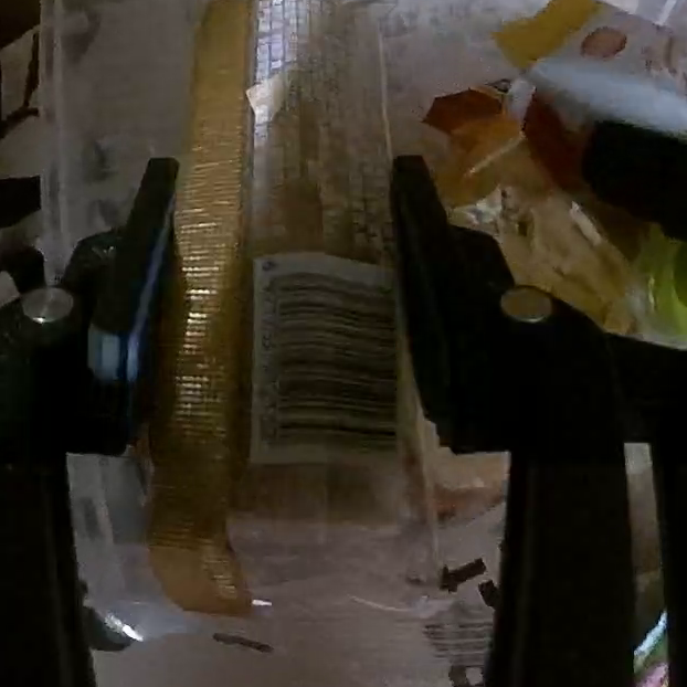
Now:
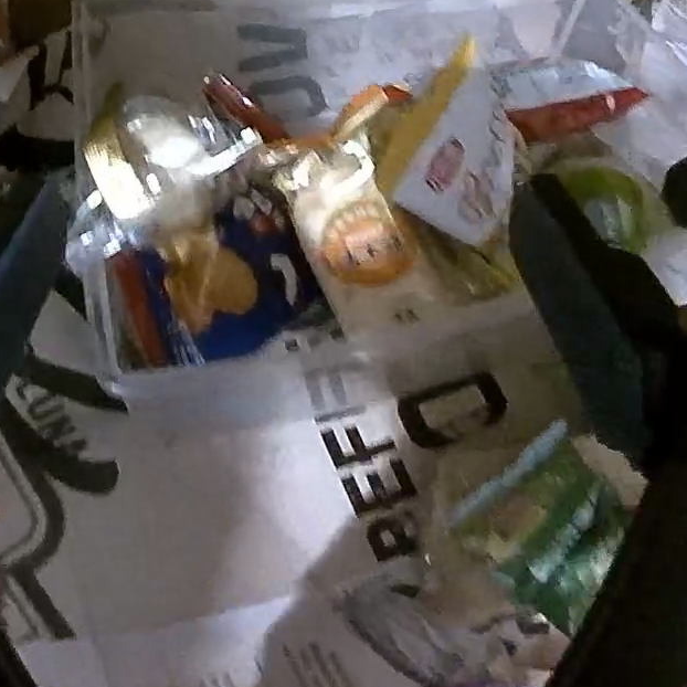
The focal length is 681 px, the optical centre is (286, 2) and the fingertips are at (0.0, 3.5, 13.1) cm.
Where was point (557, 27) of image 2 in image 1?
[647, 2]
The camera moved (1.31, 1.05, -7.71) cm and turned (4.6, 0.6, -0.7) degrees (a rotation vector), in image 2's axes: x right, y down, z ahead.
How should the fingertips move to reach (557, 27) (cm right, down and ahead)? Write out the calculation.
Same point in image 1: (647, 2)
Lens distortion: too large to triangulate
Estimated depth ≈ 35.2 cm
Right of the camera ≈ 14.8 cm
Down from the camera ≈ 1.3 cm
From the fingertips = (right, down, depth) − fingertips = (14.8, 1.3, 35.2) − (0.0, 3.5, 13.1) = (14.8, -2.2, 22.1) cm
Between the fingers? no
